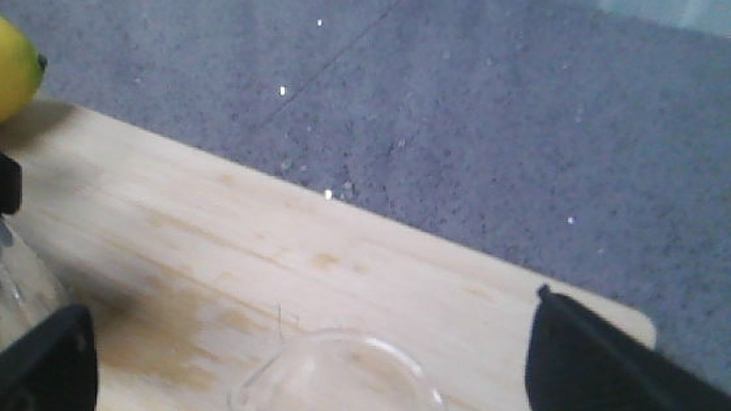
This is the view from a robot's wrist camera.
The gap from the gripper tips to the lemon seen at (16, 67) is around 9.8 inches.
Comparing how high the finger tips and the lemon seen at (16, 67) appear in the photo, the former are lower.
